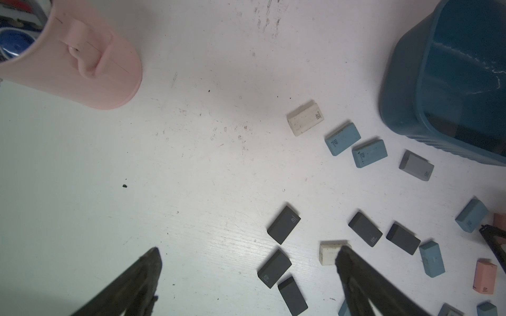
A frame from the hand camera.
How far are the fingers' ends from the pink pen cup near [82, 68]?
18.4 cm
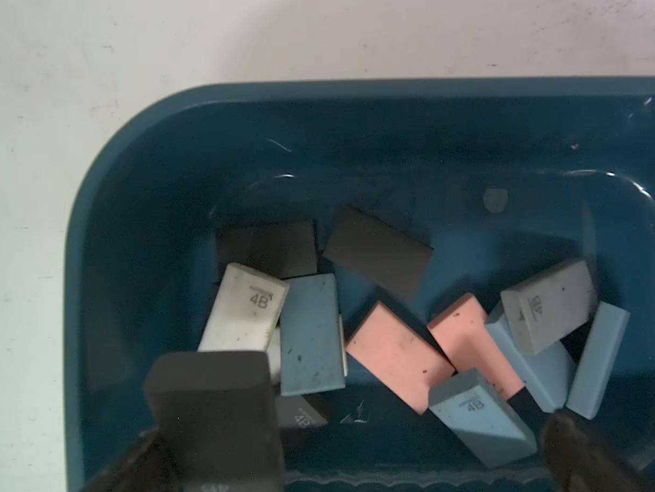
How far are the fingers' ends from the grey eraser near [546, 305]?
9.2 cm
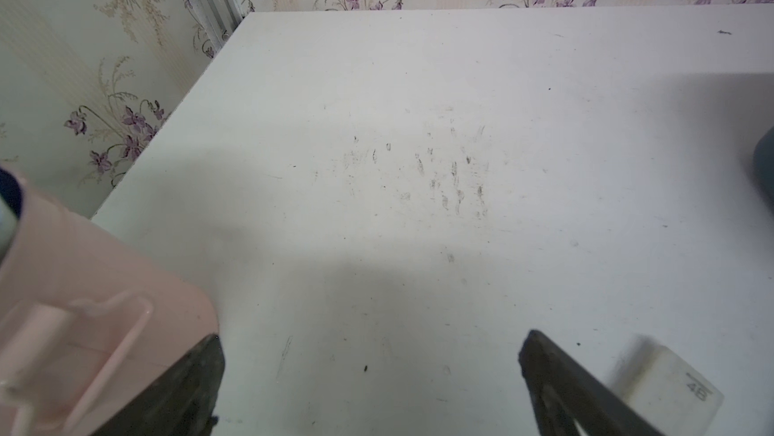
How far are the fingers' ends from the white eraser near [667, 390]?
15.0 cm
